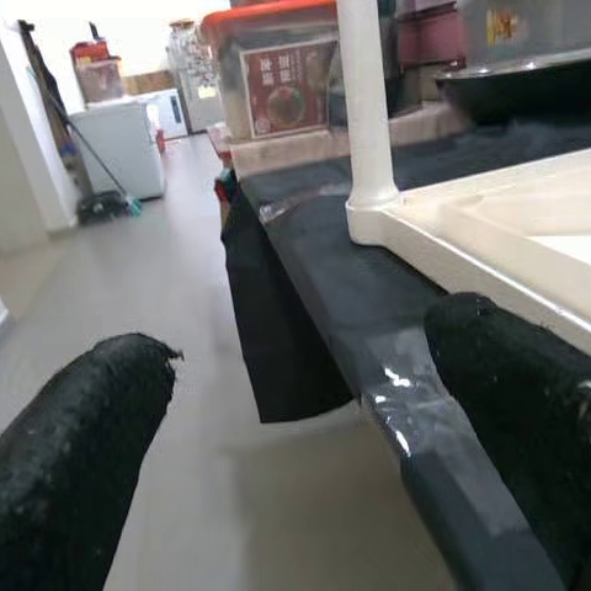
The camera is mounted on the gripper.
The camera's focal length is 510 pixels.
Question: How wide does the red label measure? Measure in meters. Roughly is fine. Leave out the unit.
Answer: 0.19

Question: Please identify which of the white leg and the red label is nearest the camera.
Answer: white leg

